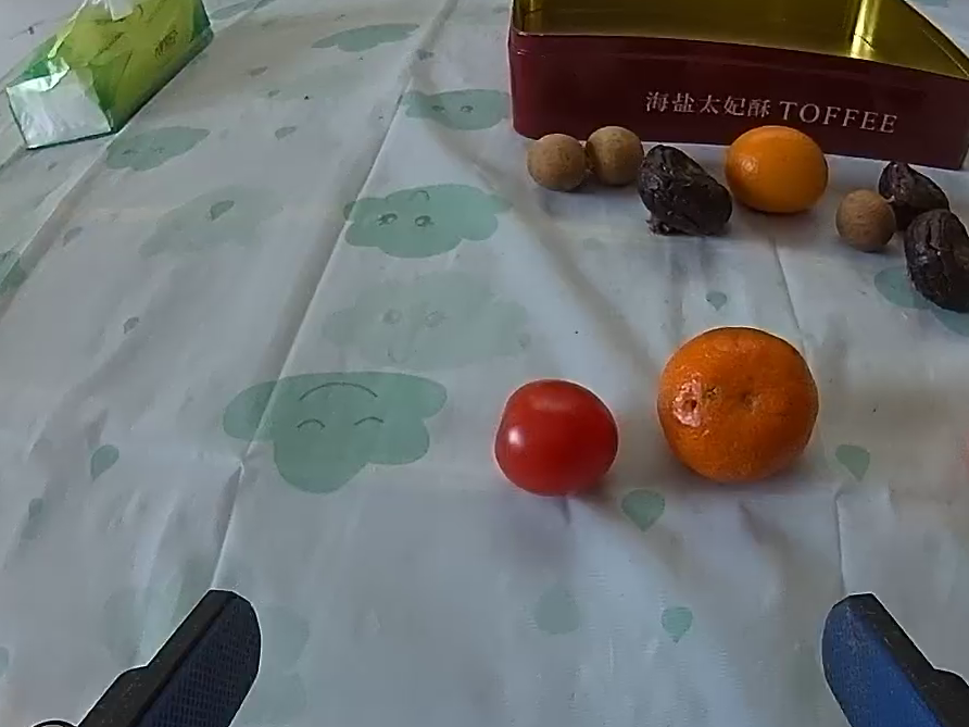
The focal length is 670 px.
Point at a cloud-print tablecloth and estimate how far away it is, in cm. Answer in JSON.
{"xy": [428, 642], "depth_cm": 15.5}
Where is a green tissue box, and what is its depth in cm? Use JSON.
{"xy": [110, 63], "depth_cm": 30.6}
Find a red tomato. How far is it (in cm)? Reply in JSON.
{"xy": [554, 439], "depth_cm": 16.3}
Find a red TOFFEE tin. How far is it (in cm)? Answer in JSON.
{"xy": [754, 103], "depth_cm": 26.1}
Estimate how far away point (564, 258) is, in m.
0.24
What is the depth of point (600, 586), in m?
0.16
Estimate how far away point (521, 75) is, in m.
0.26
